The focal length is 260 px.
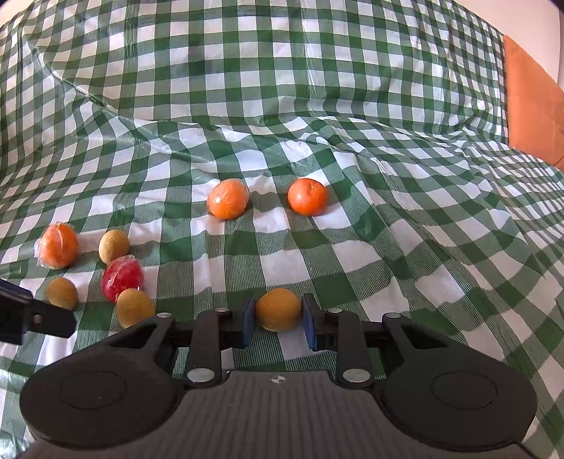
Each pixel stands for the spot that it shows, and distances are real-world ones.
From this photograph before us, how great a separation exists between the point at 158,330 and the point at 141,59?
0.475 m

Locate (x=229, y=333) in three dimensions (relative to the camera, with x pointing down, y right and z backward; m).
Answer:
(0.036, -0.019, -0.093)

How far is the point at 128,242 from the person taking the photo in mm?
189

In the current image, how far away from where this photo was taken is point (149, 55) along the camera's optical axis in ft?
1.108

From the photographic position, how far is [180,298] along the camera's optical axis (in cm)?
16.2

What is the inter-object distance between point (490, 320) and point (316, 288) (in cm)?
12.9

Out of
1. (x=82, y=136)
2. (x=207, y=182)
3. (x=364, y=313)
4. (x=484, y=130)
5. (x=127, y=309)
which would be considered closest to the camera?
(x=127, y=309)

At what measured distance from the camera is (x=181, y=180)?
0.918ft

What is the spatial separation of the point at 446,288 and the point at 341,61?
44.7cm

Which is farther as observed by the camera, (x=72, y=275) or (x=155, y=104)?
(x=155, y=104)

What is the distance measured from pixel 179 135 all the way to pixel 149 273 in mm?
207

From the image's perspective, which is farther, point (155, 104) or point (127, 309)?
point (155, 104)

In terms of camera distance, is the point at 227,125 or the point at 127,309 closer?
the point at 127,309

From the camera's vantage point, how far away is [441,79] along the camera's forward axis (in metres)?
0.445

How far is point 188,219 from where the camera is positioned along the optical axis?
0.746ft

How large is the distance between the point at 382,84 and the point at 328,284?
0.464 metres

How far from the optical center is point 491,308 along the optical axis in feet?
0.451

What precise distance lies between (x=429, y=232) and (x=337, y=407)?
0.210m

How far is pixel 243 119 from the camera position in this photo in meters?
0.405

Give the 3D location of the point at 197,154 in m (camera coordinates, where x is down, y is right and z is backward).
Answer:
(-0.103, -0.104, -0.310)

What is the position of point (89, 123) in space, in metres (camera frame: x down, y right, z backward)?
(-0.183, -0.310, -0.315)

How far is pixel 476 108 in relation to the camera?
1.613ft

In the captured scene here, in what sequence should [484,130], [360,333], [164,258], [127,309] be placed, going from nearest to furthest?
[360,333] → [127,309] → [164,258] → [484,130]
